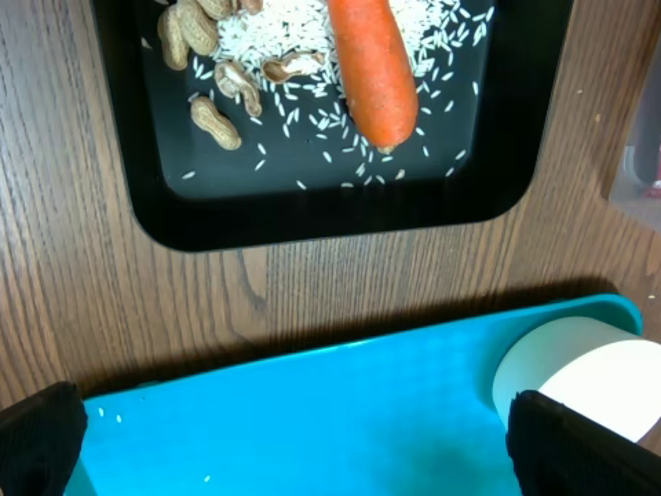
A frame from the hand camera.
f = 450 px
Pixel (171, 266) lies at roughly 23.8 centimeters from the camera.
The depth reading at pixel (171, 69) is 19.3 centimeters.
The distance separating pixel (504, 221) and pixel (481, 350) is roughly 9.9 centimeters.
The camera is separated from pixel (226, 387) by 28.1 centimeters.
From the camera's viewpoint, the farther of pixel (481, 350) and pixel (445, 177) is pixel (481, 350).
